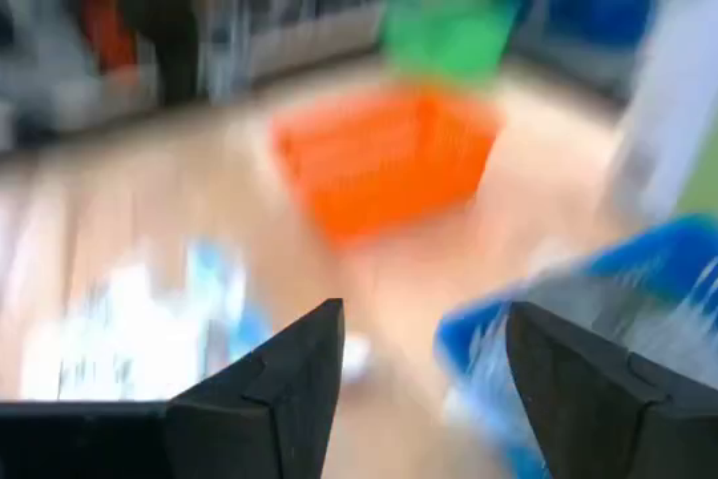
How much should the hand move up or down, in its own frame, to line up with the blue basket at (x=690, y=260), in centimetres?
down: 2.8
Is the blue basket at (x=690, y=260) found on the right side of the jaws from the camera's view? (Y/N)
Y
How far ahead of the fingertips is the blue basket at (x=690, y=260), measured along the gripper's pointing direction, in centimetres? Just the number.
10.3
